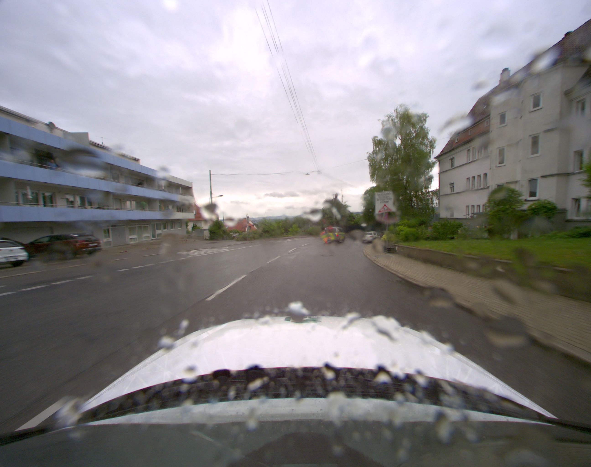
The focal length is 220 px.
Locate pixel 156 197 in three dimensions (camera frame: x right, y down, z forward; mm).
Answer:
(-18919, -4500, 29234)

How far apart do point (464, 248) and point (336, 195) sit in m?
48.2

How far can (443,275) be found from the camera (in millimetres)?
6752

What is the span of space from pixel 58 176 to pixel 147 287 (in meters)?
18.5

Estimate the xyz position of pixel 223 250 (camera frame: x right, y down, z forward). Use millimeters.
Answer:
(-6246, 1487, 18045)

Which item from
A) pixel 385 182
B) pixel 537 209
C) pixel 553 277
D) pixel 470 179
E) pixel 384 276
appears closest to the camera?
pixel 553 277

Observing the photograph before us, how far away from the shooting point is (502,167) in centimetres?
1801

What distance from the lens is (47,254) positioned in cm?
1362

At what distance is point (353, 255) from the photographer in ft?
47.9

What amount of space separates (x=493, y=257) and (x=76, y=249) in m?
20.7

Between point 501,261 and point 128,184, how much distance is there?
33.7 metres

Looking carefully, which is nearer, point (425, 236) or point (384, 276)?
point (384, 276)

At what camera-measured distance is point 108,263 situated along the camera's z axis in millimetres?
11388

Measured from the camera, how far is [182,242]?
2776 centimetres

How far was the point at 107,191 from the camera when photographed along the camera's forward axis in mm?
21417

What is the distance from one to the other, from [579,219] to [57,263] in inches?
1247

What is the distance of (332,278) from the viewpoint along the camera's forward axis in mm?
7450

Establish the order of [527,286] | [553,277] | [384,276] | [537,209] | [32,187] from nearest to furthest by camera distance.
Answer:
[553,277], [527,286], [384,276], [537,209], [32,187]

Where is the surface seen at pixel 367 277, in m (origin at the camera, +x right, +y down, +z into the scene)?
(2.29, 1.52, 7.46)

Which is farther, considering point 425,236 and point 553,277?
point 425,236

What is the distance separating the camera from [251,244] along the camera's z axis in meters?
24.4

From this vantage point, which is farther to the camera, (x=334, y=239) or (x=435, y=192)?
(x=435, y=192)

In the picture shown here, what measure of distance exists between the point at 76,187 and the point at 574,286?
2799cm
